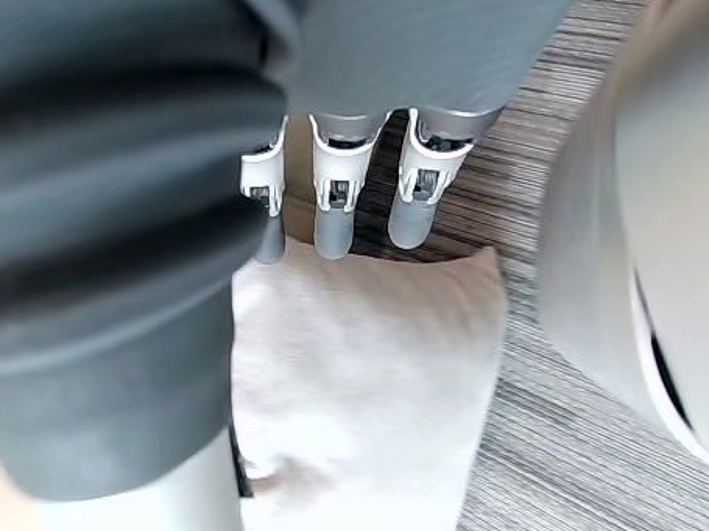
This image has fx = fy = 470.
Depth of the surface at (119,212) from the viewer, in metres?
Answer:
about 0.051 metres
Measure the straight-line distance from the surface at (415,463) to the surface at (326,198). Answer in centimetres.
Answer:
about 31.6 centimetres
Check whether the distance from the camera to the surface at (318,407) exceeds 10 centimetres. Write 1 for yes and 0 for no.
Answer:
1
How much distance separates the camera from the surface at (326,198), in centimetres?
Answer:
about 18.0 centimetres
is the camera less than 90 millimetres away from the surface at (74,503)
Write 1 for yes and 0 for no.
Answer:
1
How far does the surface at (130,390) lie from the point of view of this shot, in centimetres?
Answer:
about 5.7 centimetres
